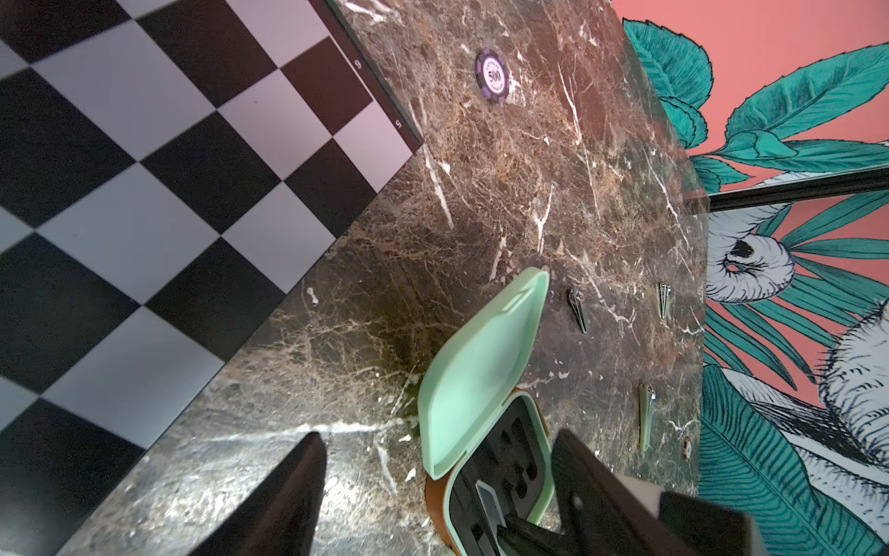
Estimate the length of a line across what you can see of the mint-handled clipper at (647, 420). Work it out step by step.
True span ≈ 8.5 cm
Opposite edges: (647, 383), (647, 448)
Span in the image = 448 - 383 = 65 px
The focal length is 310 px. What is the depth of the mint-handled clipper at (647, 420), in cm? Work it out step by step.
Depth = focal length × true span / span in the image = 310 × 8.5 / 65 = 40.5 cm
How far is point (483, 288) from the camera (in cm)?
24.6
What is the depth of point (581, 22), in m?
0.364
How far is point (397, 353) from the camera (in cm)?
19.6
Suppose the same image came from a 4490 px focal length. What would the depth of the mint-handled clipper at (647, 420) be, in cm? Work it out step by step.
Depth = focal length × true span / span in the image = 4490 × 8.5 / 65 = 587.2 cm
